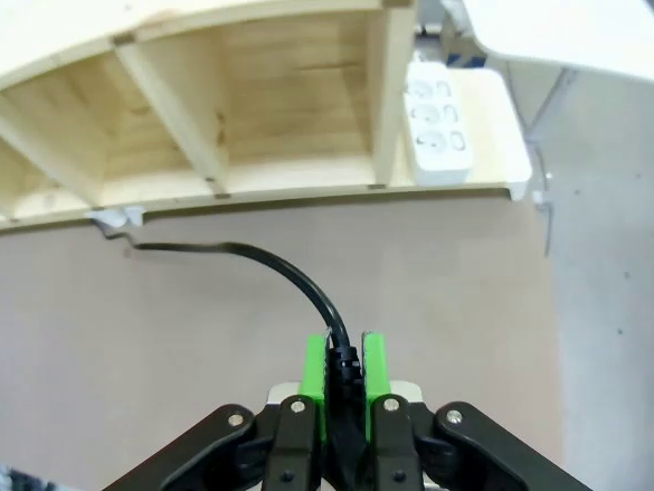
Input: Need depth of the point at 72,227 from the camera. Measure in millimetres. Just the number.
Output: 567
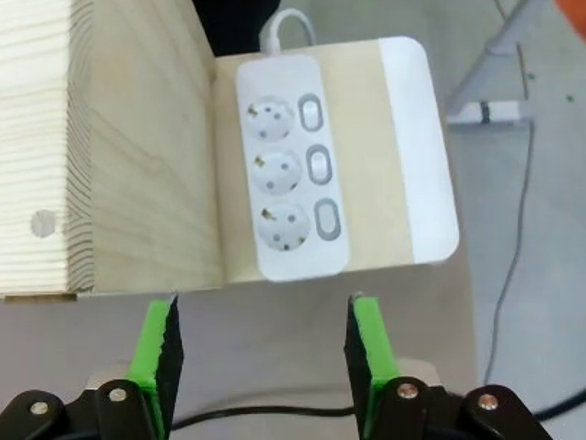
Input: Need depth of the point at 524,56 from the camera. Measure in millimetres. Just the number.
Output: 1439
